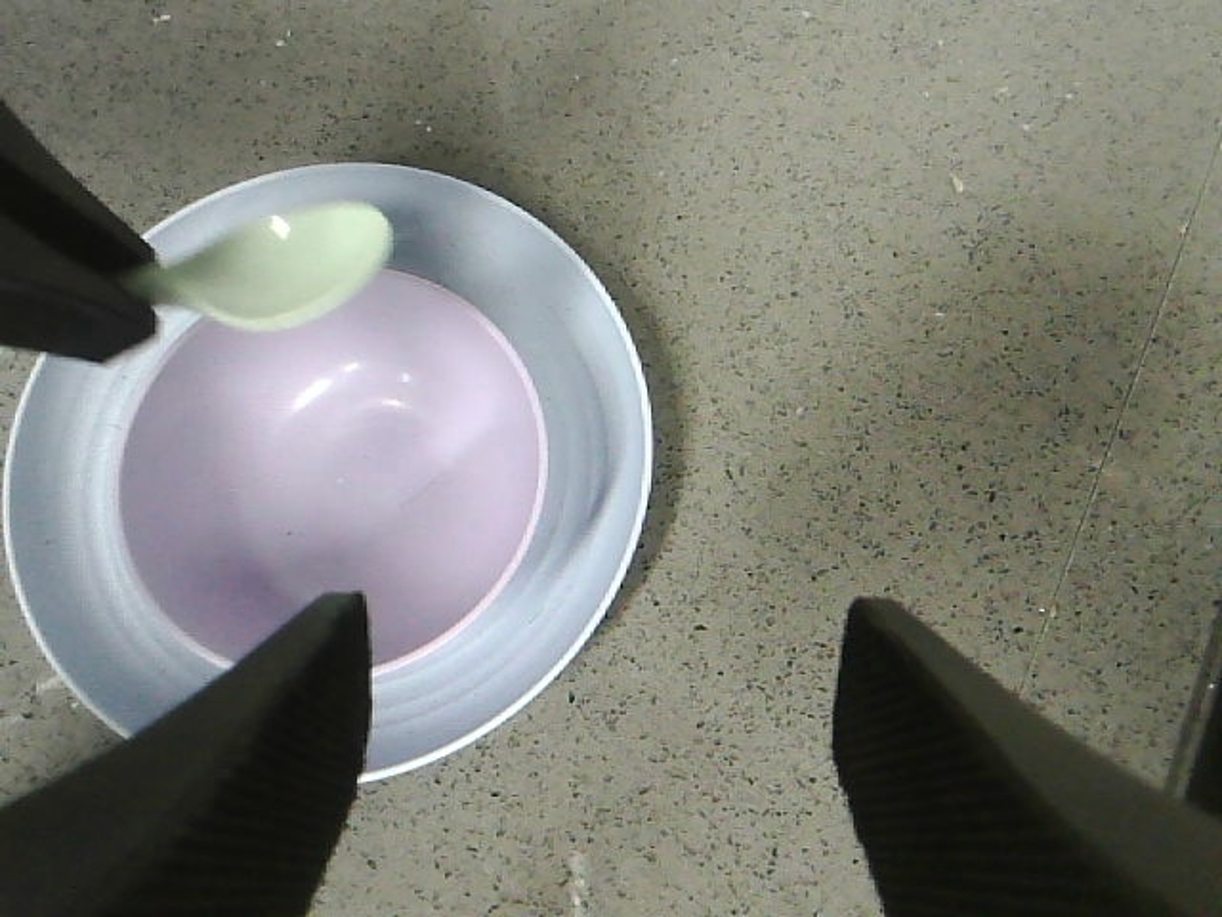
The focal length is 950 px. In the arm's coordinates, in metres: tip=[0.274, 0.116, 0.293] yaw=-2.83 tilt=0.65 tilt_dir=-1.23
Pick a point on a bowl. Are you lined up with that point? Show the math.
Bowl: pixel (430, 447)
Where the gripper would land if lowered straight down: (609, 683)
Offset right in the picture: about -0.068 m
Offset up in the picture: about 0.083 m
Picture right, in the arm's axes = (cos(yaw), sin(yaw)) = (cos(-2.83), sin(-2.83)) = (-0.952, -0.307)
Picture up, in the arm's axes = (-sin(yaw), cos(yaw)) = (0.307, -0.952)
Move = offset right * picture right + offset up * picture up = -0.068 * (-0.952, -0.307) + 0.083 * (0.307, -0.952) = (0.090, -0.058) m
New position = tip + move = (0.274, 0.116) + (0.090, -0.058) = (0.364, 0.058) m
Distance to move = sqrt(0.090^2 + (-0.058)^2) = 0.107 m
Lined up (within 0.02 m)? 0.107 >= 0.02, so no
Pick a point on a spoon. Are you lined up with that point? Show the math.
Spoon: pixel (281, 268)
Where the gripper would land if lowered straight down: (609, 683)
Offset right in the picture: about -0.085 m
Offset up in the picture: about 0.099 m
Picture right, in the arm's axes = (cos(yaw), sin(yaw)) = (cos(-2.83), sin(-2.83)) = (-0.952, -0.307)
Picture up, in the arm's axes = (-sin(yaw), cos(yaw)) = (0.307, -0.952)
Move = offset right * picture right + offset up * picture up = -0.085 * (-0.952, -0.307) + 0.099 * (0.307, -0.952) = (0.111, -0.068) m
New position = tip + move = (0.274, 0.116) + (0.111, -0.068) = (0.385, 0.048) m
Distance to move = sqrt(0.111^2 + (-0.068)^2) = 0.130 m
Lined up (within 0.02 m)? 0.130 >= 0.02, so no
